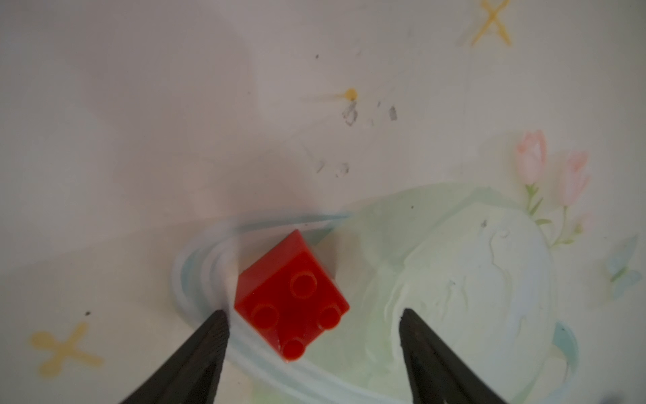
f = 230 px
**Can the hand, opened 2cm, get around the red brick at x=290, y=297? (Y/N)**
N

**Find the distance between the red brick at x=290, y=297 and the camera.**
8.6cm

